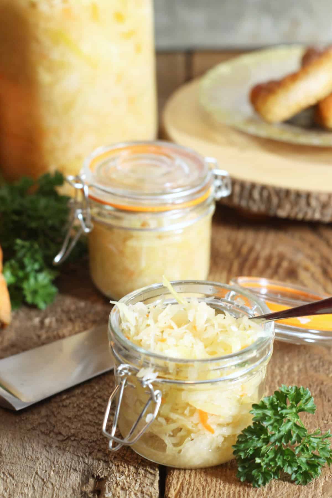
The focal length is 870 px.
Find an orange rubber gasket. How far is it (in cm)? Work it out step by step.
Position in the image: (143, 207)
Edges: (92, 159), (198, 204)
Span in the image = √((198 − 92)² + (204 − 159)²) = 115 px
Real span ≈ 7.6 cm
Distance = focal length × real span ÷ span in the image = 870 × 7.6 ÷ 115 = 57.5 cm
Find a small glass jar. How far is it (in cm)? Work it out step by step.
Position in the image: (186, 386)
Edges: (144, 456), (243, 291)
Span in the image = √((243 − 144)² + (456 − 291)²) = 192 px
Real span ≈ 10.1 cm
Distance = focal length × real span ÷ span in the image = 870 × 10.1 ÷ 192 = 45.8 cm
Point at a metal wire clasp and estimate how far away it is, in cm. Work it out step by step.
Position in the image: (74, 216)
Edges: (59, 264), (83, 181)
Span in the image = √((83 − 59)² + (264 − 181)²) = 86 px
Real span ≈ 5.9 cm
Distance = focal length × real span ÷ span in the image = 870 × 5.9 ÷ 86 = 59.7 cm
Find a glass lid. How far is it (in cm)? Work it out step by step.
Position in the image: (147, 176)
Edges: (80, 174), (212, 179)
Span in the image = √((212 − 80)² + (179 − 174)²) = 132 px
Real span ≈ 8.8 cm
Distance = focal length × real span ÷ span in the image = 870 × 8.8 ÷ 132 = 58.0 cm
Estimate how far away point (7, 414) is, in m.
0.505
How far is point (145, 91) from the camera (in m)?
0.710
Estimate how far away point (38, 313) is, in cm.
59.1
